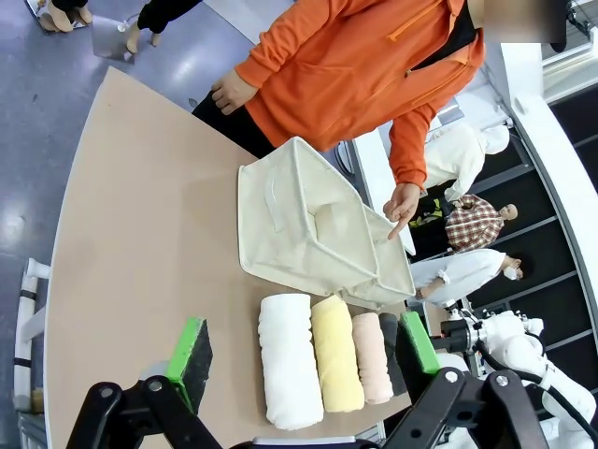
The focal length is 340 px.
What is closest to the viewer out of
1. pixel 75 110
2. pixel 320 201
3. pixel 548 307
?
pixel 320 201

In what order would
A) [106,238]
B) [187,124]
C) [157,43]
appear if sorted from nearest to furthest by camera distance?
[106,238] < [187,124] < [157,43]

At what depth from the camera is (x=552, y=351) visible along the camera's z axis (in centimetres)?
326.1

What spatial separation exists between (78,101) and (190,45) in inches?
44.72

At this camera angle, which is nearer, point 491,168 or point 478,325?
point 478,325

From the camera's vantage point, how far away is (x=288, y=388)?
45.1cm

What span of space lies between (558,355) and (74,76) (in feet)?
17.436

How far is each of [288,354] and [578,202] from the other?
478.3cm

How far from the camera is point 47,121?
1.053 metres

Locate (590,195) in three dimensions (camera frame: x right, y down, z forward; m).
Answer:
(3.901, -0.467, 3.284)

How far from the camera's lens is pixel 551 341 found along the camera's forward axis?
3.309 meters

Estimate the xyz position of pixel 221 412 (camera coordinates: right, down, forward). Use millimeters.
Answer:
(-102, 245, 402)

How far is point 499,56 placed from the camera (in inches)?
124.99

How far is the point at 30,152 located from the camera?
3.163ft

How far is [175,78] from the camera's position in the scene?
1799 mm

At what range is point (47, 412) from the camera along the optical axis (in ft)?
0.737

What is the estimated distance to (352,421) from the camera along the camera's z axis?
650 millimetres

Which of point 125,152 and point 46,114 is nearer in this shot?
point 125,152

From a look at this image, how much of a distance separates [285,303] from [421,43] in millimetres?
581

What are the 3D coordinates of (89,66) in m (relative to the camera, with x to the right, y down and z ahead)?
(-1.014, -0.792, 1.287)

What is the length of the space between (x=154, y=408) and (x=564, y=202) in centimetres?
501.2

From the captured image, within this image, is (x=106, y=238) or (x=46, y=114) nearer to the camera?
(x=106, y=238)

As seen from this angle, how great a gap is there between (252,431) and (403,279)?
2.208ft
